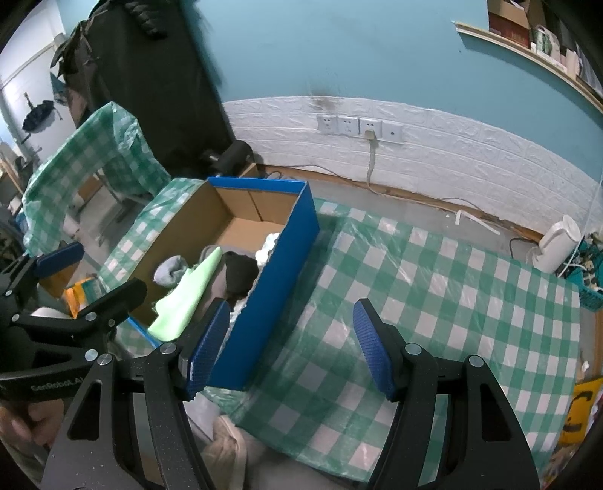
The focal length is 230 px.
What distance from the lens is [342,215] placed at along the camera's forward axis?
412mm

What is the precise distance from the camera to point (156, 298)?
0.365m

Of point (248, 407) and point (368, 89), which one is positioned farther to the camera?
point (368, 89)

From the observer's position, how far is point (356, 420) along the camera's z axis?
22.7cm

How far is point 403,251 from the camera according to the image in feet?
1.157

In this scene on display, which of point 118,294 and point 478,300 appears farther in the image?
point 478,300

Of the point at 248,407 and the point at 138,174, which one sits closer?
the point at 248,407

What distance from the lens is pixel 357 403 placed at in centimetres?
24.3

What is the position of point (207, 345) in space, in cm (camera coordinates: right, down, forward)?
(-3.4, 4.1, 8.4)

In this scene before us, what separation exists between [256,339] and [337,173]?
0.887m

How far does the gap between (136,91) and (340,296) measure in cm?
95.2

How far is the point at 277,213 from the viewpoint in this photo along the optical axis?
430 millimetres

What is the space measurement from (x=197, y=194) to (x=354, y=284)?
0.331 metres

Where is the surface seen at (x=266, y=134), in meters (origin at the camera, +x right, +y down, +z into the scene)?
(-0.120, -0.519, 1.010)

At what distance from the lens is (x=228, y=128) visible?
105.9 cm

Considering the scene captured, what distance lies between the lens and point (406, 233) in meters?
0.363

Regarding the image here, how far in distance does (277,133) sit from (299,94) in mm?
240

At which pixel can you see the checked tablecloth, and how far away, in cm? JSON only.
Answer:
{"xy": [433, 293], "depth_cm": 30.9}
